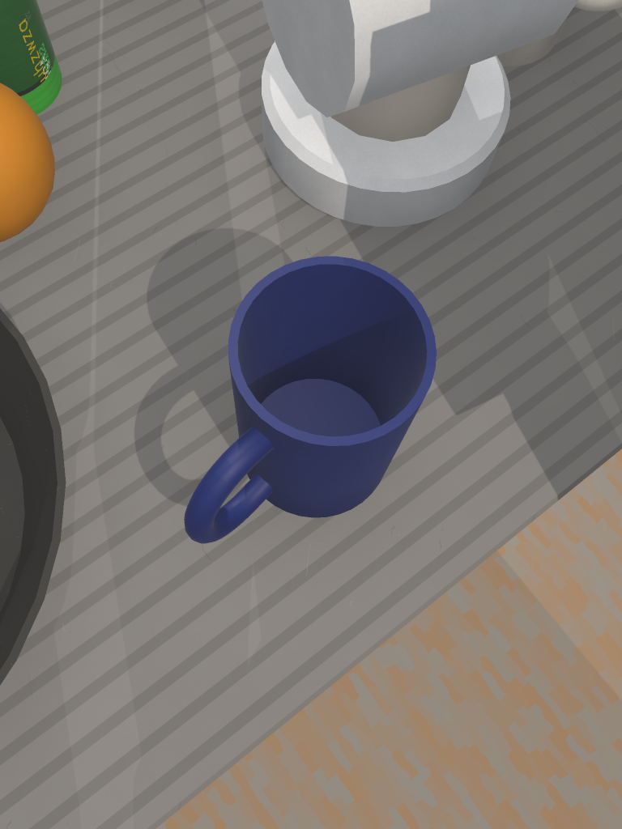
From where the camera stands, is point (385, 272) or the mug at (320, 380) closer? Point (385, 272).
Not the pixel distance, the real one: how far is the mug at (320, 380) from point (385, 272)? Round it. 10 cm.
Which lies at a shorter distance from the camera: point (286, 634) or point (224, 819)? Point (286, 634).
